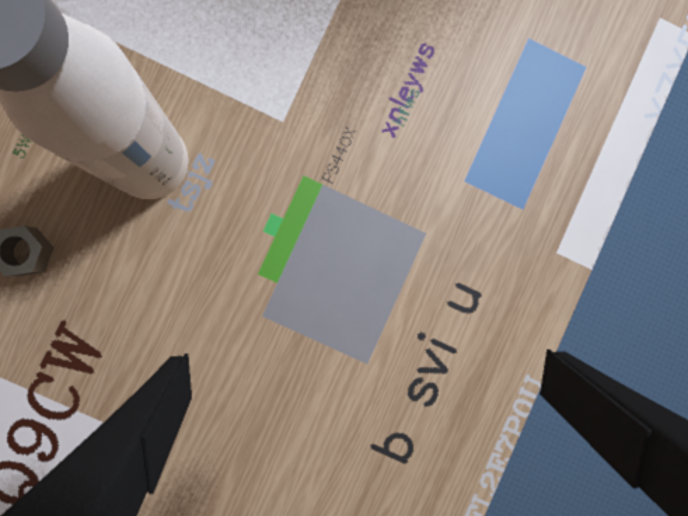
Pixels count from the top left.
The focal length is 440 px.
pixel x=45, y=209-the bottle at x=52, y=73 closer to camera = the bottle at x=52, y=73
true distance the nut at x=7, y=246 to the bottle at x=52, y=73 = 16.0 centimetres
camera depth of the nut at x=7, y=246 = 22.5 centimetres
